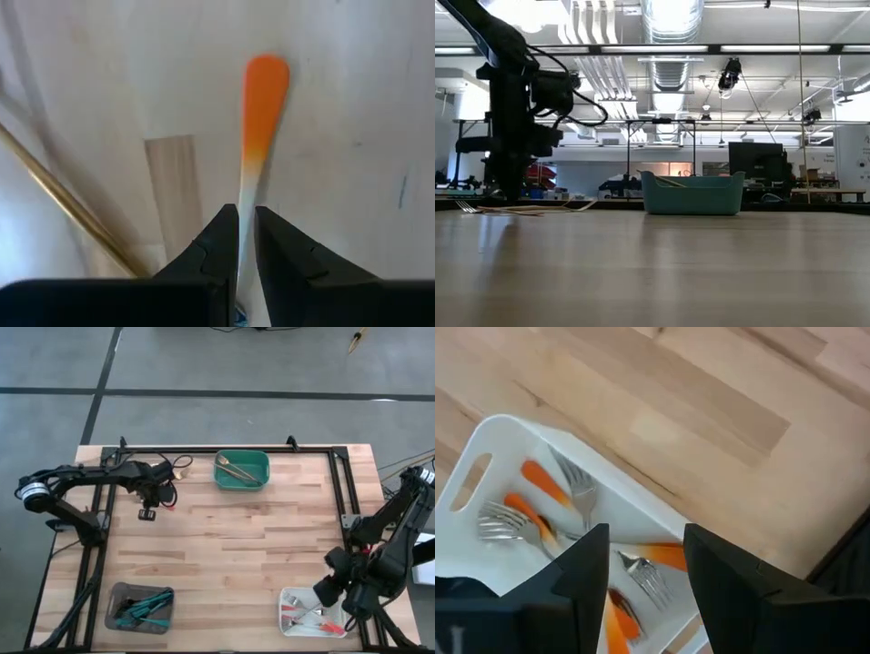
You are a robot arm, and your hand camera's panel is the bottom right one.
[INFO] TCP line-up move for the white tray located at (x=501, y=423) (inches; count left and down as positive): (3.6, -1.1)
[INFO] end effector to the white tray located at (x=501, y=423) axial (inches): 3.9
